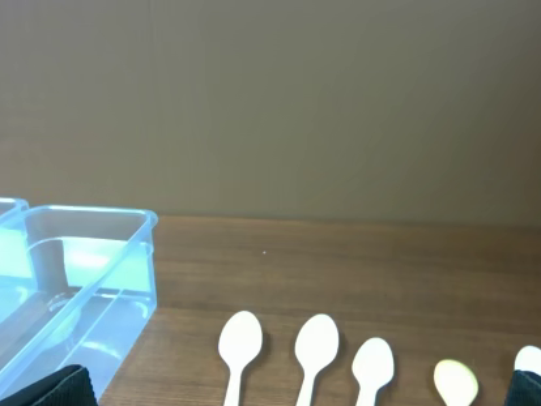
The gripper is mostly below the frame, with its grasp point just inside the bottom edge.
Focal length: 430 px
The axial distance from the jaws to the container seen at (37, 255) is 29.9 cm.
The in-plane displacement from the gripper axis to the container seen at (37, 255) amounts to 26.3 cm left and 12.3 cm down.
